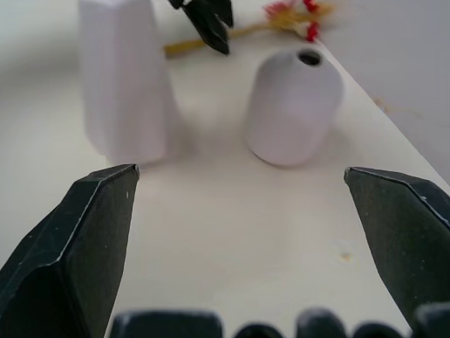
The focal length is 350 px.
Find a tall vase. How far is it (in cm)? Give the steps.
Pixel: (131, 111)
Endpoints: (81, 71), (165, 65)
Size in pixels = sqrt((165 - 81)^2 + (71 - 65)^2) = 84 px
Actual size: about 5.7 cm
Depth = focal length * actual size / size in pixels = 350 * 5.7 / 84 = 23.8 cm
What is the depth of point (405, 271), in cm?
7.6
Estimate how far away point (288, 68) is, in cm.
25.4
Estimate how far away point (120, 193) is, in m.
0.086
